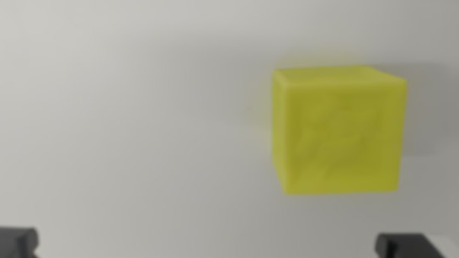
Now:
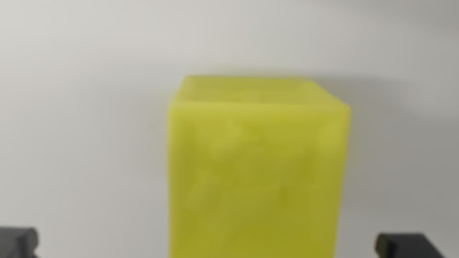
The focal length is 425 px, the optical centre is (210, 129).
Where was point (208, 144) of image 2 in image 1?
[310, 110]
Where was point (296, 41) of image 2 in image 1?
[354, 38]
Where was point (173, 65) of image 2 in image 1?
[263, 61]
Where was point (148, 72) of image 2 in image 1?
[245, 67]
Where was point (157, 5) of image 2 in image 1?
[252, 19]
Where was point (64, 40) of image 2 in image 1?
[185, 48]
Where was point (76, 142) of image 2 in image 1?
[192, 123]
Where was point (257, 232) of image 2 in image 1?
[343, 170]
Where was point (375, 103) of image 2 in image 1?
[414, 80]
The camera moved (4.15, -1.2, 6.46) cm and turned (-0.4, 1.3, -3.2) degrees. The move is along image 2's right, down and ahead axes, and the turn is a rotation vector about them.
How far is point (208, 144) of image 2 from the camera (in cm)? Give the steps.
Same point in image 1: (310, 110)
Lens distortion: small
With the camera's turn undone = (310, 110) rotated by (0.4, -1.3, 3.2) degrees = (301, 112)
Disparity in x = 301 - 208 = 93 px
Pixels from centre = 301 - 210 = 91 px
Depth = (focal length × move right - pixels from centre × move ahead) / disparity = (425 × 4.15 - 91 × 6.46) / 93 = (1763.75 - 587.86) / 93 = 1175.89 / 93 = 12.6 cm
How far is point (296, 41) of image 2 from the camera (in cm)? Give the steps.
Same point in image 1: (354, 38)
Lens distortion: small
With the camera's turn undone = (354, 38) rotated by (0.4, -1.3, 3.2) degrees = (348, 43)
Disparity in x = 348 - 296 = 52 px
Pixels from centre = 348 - 210 = 138 px
Depth = (focal length × move right - pixels from centre × move ahead) / disparity = (425 × 4.15 - 138 × 6.46) / 52 = (1763.75 - 891.48) / 52 = 872.27 / 52 = 16.8 cm
